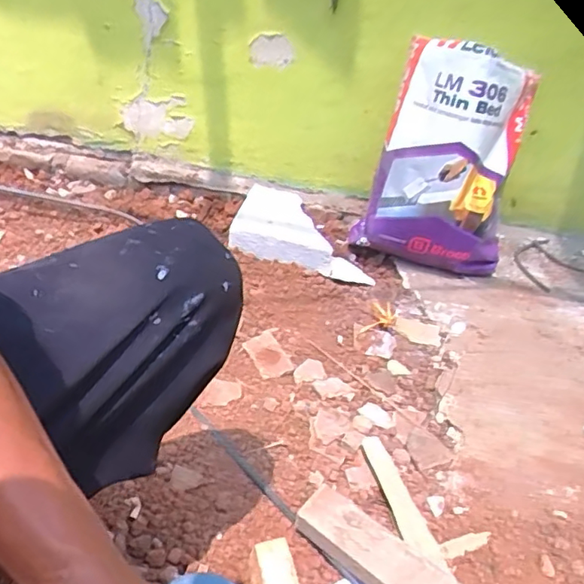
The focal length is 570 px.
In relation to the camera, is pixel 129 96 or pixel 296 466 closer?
pixel 296 466

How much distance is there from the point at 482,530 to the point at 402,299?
20.86 inches

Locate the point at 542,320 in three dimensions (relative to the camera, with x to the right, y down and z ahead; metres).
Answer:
(0.507, 0.057, 1.145)

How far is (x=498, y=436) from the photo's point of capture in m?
0.880

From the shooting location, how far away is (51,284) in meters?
0.392

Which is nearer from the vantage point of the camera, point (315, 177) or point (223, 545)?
point (223, 545)

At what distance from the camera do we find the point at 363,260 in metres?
1.310

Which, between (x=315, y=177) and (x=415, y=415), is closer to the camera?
(x=415, y=415)

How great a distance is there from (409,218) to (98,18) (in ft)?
2.821

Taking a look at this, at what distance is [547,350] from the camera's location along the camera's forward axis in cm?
106.6

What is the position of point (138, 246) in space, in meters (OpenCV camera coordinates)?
(-0.115, -0.034, 0.426)

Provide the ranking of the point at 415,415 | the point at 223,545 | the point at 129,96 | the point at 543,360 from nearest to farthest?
1. the point at 223,545
2. the point at 415,415
3. the point at 543,360
4. the point at 129,96

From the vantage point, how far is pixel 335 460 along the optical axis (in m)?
0.814

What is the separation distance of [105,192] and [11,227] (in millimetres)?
266

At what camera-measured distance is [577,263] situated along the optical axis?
137.1 centimetres

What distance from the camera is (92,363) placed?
1.228 feet

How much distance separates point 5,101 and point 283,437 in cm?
118.5

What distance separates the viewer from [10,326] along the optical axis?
1.183ft

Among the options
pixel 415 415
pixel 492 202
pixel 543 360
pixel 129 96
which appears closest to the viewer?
pixel 415 415

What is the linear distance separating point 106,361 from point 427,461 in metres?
0.589

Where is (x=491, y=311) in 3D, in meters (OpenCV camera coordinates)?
(0.406, 0.041, 1.152)

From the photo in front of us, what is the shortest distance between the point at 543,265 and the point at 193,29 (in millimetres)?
984

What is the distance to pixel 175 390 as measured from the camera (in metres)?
0.446
